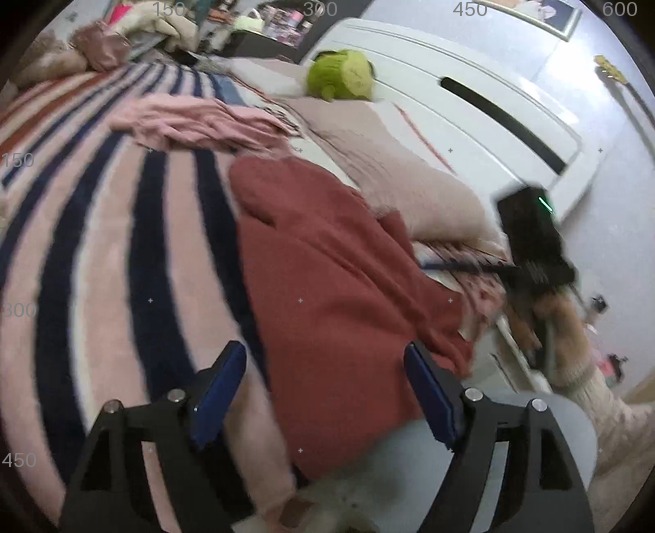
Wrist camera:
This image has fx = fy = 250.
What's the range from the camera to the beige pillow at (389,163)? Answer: 0.400 m
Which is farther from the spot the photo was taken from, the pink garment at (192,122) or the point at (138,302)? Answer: the pink garment at (192,122)
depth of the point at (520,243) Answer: 0.206 m
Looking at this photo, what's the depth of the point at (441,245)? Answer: 0.434 m
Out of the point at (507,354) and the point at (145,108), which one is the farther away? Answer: the point at (507,354)
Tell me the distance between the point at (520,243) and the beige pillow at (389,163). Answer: 0.271 m
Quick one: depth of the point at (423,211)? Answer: 0.362 m
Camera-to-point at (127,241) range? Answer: 0.143 m
